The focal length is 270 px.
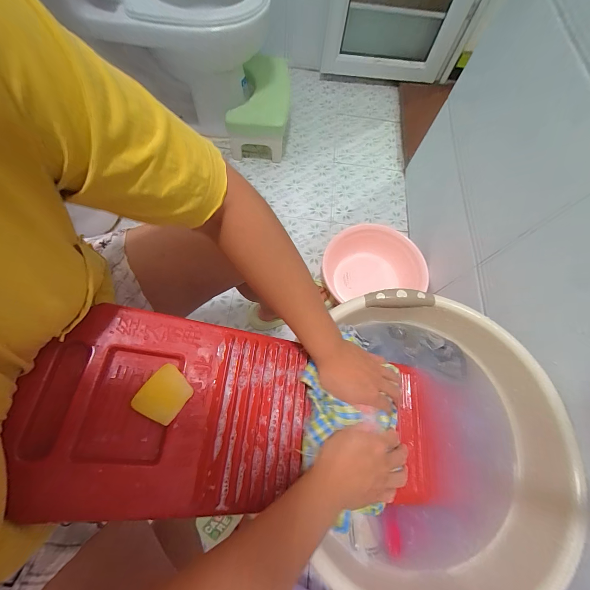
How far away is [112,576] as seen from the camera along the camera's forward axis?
0.962 ft

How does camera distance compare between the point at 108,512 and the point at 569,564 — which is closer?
the point at 108,512

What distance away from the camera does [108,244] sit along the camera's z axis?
0.409 meters

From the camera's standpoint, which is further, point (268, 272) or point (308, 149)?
point (308, 149)

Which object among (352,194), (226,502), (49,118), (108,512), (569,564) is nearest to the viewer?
(49,118)

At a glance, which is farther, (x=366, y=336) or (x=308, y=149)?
(x=308, y=149)

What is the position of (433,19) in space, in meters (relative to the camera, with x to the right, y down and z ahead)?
(0.557, -1.108, 1.098)

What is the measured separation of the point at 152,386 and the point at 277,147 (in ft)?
3.474

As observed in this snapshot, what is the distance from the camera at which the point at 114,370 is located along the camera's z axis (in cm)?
29.2

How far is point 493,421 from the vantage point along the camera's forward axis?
1.475 feet

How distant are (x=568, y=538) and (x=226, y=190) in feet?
1.940

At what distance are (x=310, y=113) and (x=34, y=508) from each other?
1528 mm

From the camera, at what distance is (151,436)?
0.288 meters

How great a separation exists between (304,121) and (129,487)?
1.444 m

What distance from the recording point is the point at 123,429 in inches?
11.05

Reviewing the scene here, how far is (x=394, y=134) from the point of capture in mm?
1247

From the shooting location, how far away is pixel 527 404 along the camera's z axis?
437 mm

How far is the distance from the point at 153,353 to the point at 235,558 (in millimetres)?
208

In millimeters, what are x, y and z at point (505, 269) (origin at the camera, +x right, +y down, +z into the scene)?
(466, -57, 606)

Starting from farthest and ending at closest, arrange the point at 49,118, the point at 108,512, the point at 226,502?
1. the point at 226,502
2. the point at 108,512
3. the point at 49,118

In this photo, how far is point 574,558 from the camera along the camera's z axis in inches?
13.16

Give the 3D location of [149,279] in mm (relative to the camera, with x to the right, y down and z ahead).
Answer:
(-219, -24, 413)

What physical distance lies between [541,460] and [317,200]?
95.1 centimetres
